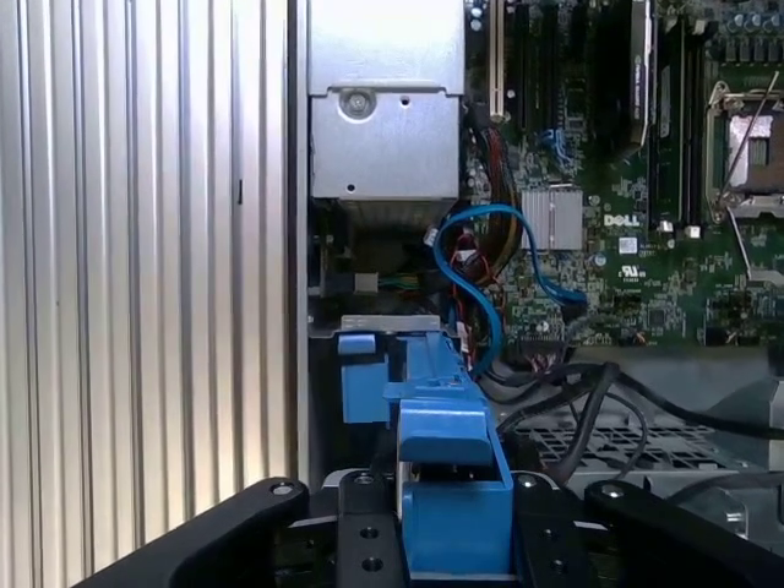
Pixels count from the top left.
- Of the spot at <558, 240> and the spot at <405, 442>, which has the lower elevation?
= spot at <558, 240>
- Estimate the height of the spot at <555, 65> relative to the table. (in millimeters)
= 29
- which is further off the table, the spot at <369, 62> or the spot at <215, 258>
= spot at <369, 62>
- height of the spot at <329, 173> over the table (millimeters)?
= 167
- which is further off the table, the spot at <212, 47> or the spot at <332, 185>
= spot at <332, 185>
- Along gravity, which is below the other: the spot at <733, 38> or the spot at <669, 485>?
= spot at <733, 38>
